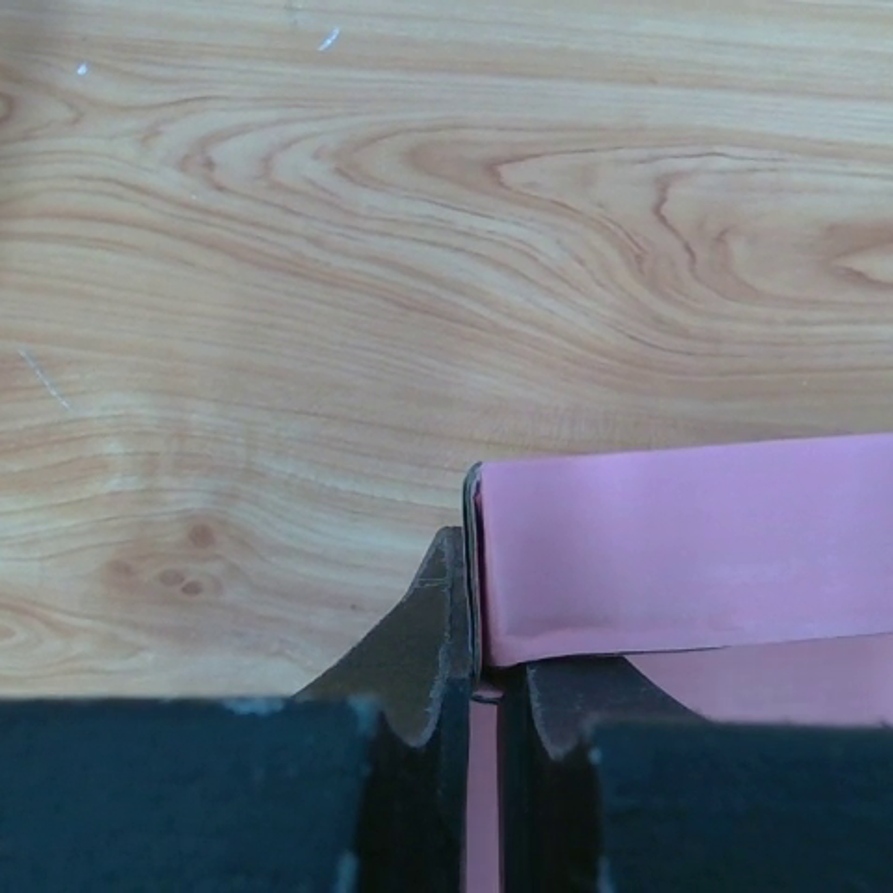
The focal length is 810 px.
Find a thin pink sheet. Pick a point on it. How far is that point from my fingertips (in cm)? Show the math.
Where the fingertips would meet: at (486, 548), depth ≈ 14.9 cm
Thin pink sheet: at (823, 538), depth ≈ 8.9 cm
Ahead = object depth - fingertip depth = 8.9 - 14.9 = -6.0 cm
Right of the fingertips ≈ 3.8 cm
Down from the fingertips ≈ -0.8 cm
Straight-line distance = sqrt(ahead^2 + right^2 + down^2) = sqrt((-6.0)^2 + 3.8^2 + (-0.8)^2) = 7.1 cm
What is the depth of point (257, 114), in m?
0.20
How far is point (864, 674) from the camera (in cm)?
16.5
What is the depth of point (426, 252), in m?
0.19
